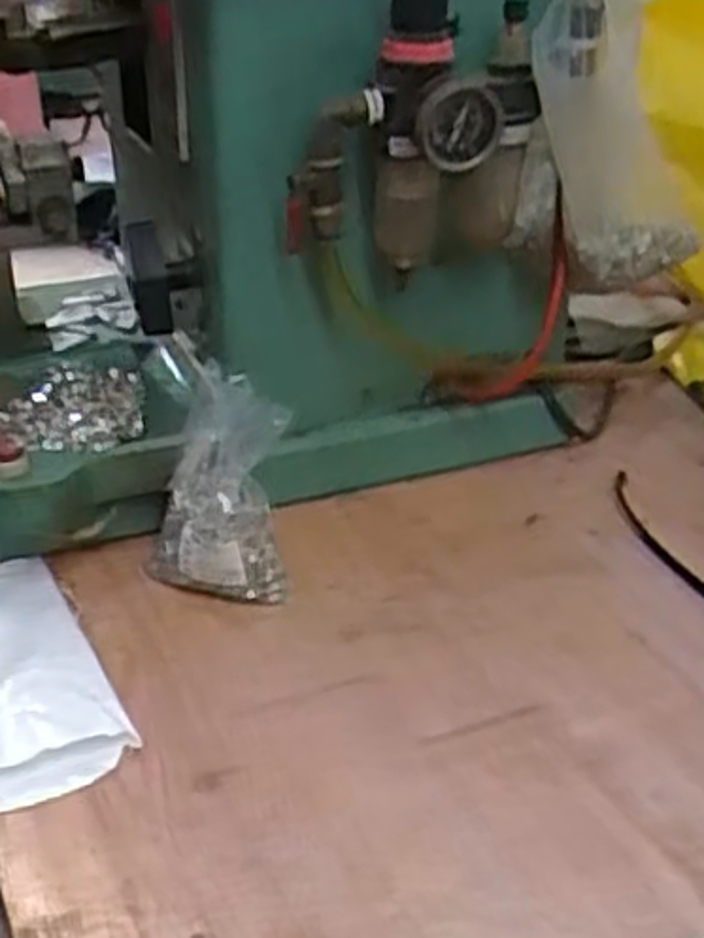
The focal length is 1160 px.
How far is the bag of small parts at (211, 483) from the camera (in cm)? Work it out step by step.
Endpoints: (248, 380), (194, 592)
Physical size: about 11.7 cm
Size in pixels = sqrt((248 - 194)^2 + (592 - 380)^2) = 219 px
Depth = focal length * physical size / size in pixels = 1160 * 11.7 / 219 = 62.0 cm
